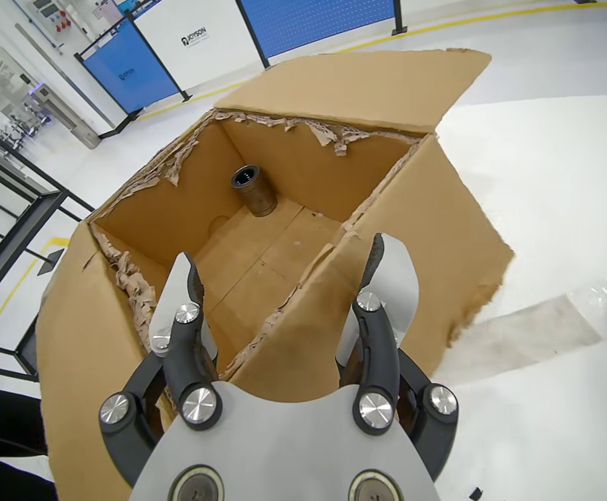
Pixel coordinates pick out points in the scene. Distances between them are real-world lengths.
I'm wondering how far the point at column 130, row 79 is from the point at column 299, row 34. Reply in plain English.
They're about 261.5 cm apart.
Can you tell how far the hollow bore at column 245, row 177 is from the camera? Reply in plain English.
Approximately 39.4 cm.
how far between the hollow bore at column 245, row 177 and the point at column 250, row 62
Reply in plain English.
Straight line: 315.1 cm.
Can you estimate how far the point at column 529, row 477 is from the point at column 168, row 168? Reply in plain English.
roughly 50.4 cm
